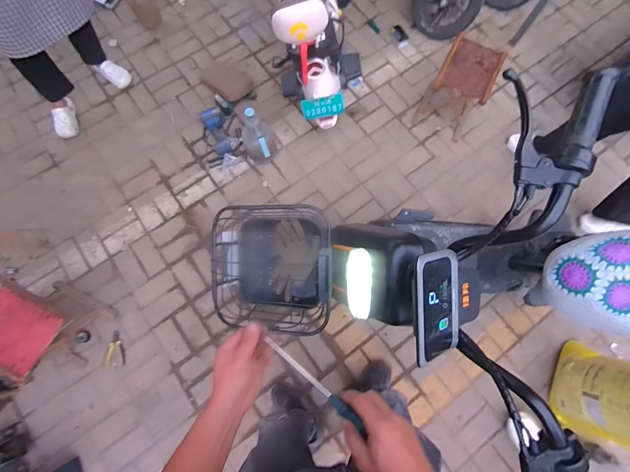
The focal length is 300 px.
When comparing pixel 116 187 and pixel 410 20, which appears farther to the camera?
pixel 410 20

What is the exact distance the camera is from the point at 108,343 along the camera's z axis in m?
1.266

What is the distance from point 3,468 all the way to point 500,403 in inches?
75.93

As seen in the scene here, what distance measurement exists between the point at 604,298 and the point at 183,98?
6.069 ft

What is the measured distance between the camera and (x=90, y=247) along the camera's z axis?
138.0 cm

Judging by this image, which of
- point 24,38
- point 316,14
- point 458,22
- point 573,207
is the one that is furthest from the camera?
point 458,22

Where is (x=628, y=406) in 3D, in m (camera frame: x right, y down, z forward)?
(0.986, 0.537, 0.936)

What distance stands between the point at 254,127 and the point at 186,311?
859mm

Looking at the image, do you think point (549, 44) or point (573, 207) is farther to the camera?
point (549, 44)

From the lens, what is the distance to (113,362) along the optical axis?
1.254 metres

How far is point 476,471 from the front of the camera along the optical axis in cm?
116.4

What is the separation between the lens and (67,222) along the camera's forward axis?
141.3cm

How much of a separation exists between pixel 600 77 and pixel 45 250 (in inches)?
76.04

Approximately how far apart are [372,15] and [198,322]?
189.1 cm

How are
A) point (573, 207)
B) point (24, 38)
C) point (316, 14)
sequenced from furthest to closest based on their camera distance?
point (573, 207) > point (24, 38) > point (316, 14)

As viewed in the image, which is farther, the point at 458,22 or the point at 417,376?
the point at 458,22

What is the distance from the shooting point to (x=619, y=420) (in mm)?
967

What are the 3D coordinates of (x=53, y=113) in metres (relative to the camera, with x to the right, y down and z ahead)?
(-1.288, -0.607, 1.470)

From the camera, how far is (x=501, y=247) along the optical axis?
1025 millimetres

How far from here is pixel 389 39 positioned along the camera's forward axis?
1662 mm

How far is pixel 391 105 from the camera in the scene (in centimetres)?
156.1

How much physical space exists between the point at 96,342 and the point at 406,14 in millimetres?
2346

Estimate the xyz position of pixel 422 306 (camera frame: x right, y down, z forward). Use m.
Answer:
(0.162, 0.106, 0.449)
